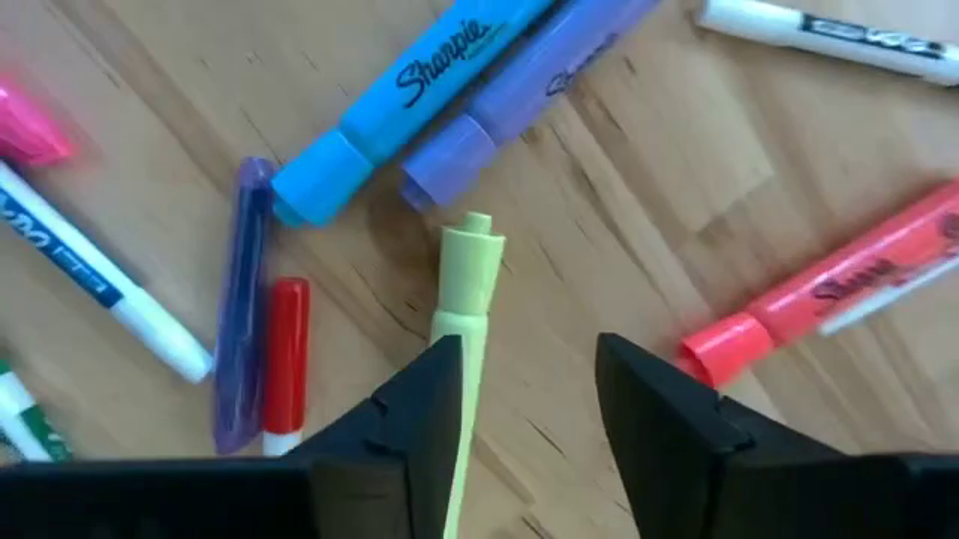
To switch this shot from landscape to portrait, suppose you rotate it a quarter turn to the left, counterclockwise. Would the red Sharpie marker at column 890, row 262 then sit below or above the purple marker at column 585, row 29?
above

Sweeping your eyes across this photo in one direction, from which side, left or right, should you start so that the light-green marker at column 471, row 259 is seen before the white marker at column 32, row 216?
right

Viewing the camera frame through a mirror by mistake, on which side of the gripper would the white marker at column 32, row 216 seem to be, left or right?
right

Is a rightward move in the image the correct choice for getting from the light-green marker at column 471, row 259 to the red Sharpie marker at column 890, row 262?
yes

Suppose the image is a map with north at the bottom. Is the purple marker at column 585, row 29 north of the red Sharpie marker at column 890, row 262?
no

